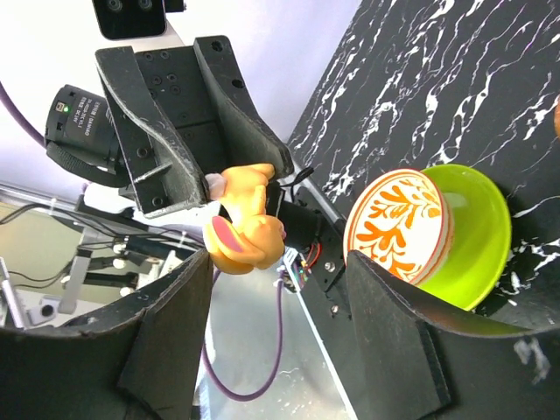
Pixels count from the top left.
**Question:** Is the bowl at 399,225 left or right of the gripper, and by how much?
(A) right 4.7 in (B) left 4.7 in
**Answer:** A

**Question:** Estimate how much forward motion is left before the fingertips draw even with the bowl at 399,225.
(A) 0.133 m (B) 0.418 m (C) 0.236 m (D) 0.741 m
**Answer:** A

